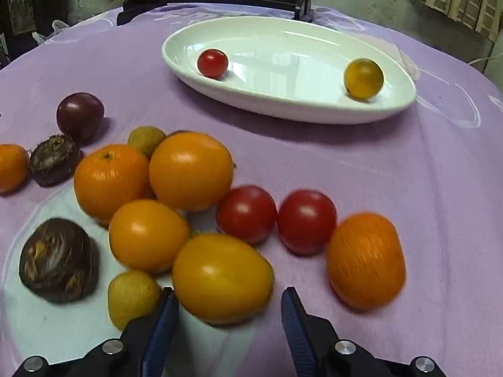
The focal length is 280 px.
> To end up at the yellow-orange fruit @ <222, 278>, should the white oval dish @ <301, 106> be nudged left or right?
left
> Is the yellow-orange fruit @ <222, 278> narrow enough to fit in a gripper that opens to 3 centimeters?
no
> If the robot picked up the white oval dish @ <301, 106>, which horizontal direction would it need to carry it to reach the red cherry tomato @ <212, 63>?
left
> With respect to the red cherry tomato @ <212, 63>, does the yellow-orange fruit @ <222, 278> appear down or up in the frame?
down
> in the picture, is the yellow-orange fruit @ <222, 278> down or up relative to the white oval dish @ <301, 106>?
down
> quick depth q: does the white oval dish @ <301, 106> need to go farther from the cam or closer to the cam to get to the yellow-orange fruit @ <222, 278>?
closer
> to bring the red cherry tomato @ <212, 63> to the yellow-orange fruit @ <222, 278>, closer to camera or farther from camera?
closer
